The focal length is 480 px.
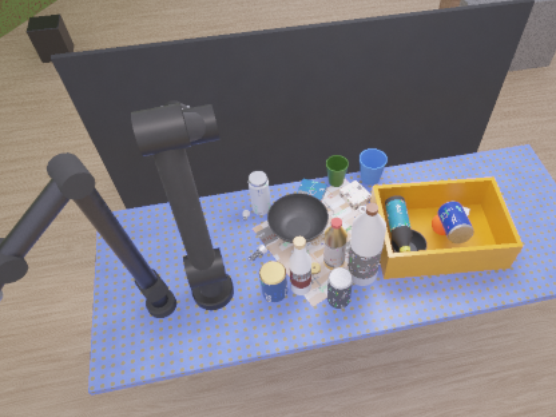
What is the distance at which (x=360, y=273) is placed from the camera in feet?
4.352

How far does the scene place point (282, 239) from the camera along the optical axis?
4.722 feet

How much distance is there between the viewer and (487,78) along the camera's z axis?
179.0 centimetres

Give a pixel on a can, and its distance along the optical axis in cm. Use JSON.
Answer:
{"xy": [273, 281], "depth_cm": 128.4}

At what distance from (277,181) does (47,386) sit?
1.300 m

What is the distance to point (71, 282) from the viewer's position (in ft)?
7.894

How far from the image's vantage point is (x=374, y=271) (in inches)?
52.61

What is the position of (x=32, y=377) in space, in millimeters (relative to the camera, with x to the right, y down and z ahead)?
(-1040, 722, 2123)

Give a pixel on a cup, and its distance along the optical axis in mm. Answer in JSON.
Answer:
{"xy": [337, 165], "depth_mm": 1609}

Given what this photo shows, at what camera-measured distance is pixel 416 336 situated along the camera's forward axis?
6.943ft

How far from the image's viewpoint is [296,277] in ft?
4.258

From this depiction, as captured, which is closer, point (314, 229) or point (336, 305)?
point (336, 305)

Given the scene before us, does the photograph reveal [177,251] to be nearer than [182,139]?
No

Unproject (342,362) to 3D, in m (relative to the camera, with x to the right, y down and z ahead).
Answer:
(0.283, 0.672, 2.065)

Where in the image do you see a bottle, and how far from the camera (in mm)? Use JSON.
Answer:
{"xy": [366, 245], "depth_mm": 1214}

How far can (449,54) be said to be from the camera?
167.8 centimetres

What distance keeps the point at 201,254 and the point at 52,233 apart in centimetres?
169.7

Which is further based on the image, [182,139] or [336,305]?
[336,305]

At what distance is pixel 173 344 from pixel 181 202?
441 mm

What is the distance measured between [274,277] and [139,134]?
0.532 m
